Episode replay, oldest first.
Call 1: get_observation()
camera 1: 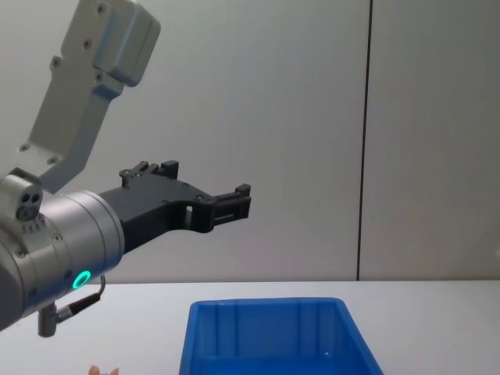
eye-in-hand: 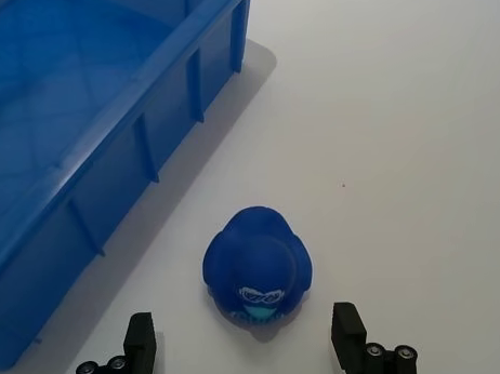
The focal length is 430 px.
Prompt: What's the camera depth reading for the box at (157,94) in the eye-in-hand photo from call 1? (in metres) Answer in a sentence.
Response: The camera is 0.176 metres from the box at (157,94) in the eye-in-hand photo from call 1.

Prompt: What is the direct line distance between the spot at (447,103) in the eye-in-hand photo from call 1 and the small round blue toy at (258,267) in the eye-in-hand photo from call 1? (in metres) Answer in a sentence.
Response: I get 0.190 metres.

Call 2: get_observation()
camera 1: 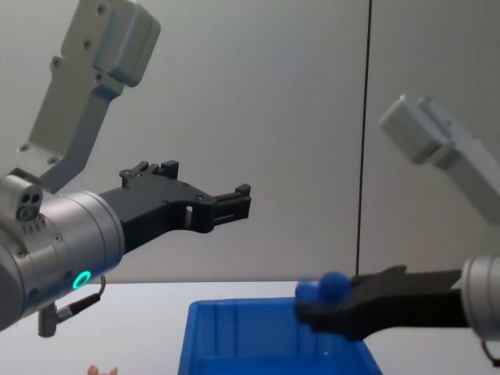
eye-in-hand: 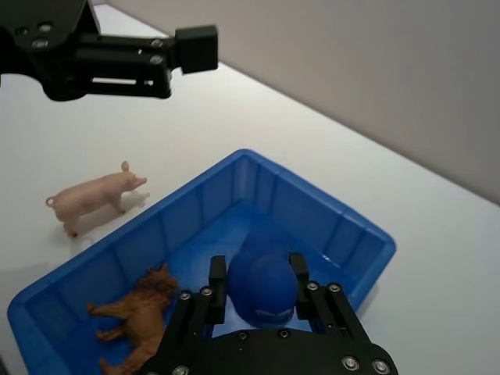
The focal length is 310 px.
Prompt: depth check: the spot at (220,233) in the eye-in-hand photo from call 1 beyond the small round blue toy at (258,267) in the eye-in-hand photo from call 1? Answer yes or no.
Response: Yes

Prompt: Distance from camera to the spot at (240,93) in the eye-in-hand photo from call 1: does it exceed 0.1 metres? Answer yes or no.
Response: Yes

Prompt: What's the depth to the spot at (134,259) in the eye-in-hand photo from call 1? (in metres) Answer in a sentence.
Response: I'd say 0.202 metres.

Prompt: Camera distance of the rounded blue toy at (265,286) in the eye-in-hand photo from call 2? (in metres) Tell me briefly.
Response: Estimated at 0.141 metres.

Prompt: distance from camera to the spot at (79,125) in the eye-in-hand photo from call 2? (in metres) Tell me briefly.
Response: Somewhere near 0.452 metres.

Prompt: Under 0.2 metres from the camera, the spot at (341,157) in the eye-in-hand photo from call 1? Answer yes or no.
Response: No

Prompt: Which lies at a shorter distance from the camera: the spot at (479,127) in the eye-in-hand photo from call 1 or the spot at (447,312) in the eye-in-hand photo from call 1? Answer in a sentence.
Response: The spot at (447,312) in the eye-in-hand photo from call 1 is closer to the camera.

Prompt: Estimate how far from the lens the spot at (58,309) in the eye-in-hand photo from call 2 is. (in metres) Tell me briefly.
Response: Approximately 0.228 metres.

